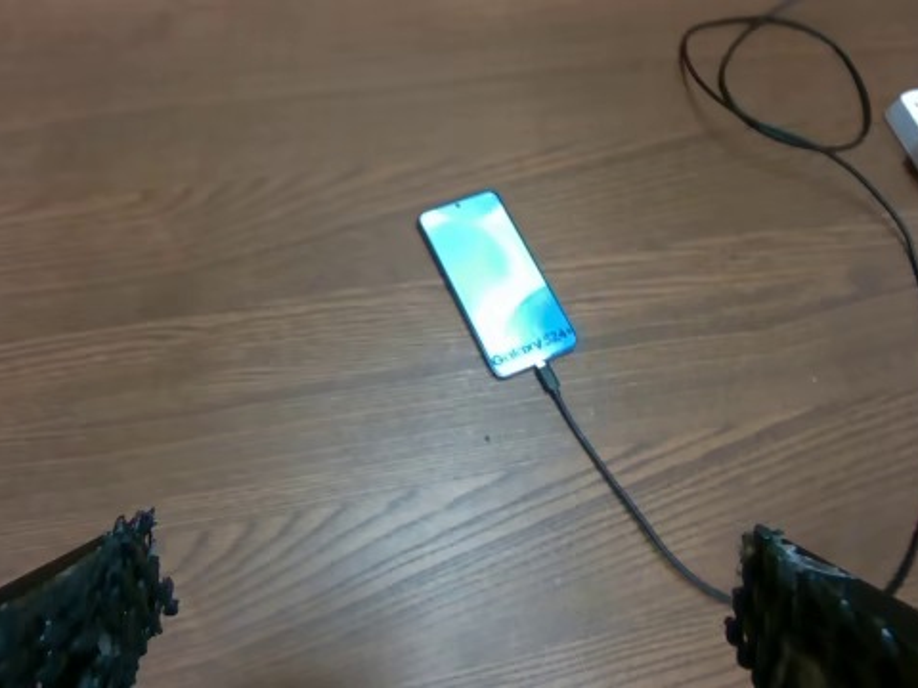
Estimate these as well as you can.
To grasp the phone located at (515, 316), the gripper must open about 7.3 centimeters.
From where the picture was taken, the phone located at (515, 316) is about 49.5 centimeters away.
